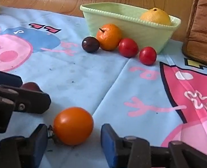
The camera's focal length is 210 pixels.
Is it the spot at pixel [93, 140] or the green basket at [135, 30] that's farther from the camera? The green basket at [135, 30].
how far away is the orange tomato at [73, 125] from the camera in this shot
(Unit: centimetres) I'd say 13.7 centimetres.
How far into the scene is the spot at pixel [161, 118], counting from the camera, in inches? Depth: 7.7 inches.
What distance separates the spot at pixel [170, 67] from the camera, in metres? Its depth is about 0.302 metres.
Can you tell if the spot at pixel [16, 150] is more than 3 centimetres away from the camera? Yes.
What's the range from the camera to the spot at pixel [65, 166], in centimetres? I'd estimate 14.0 centimetres.
